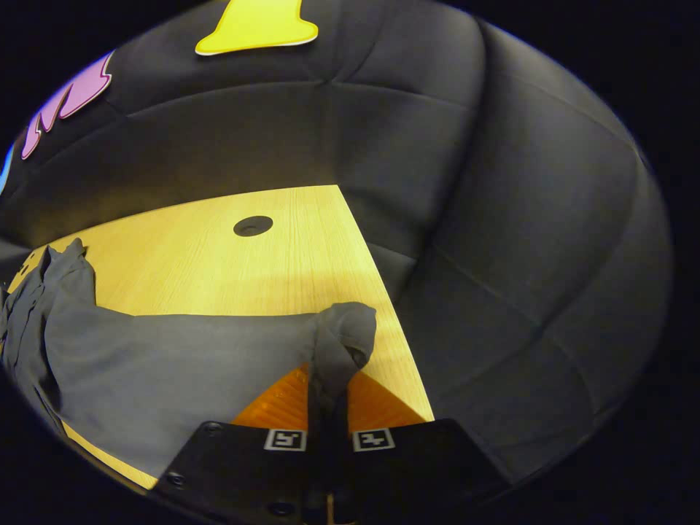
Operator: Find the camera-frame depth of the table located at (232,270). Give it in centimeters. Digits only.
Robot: 22.0
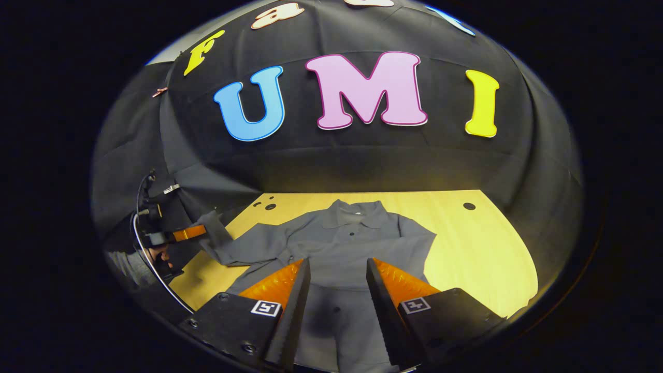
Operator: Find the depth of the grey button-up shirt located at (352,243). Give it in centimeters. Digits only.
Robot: 45.6
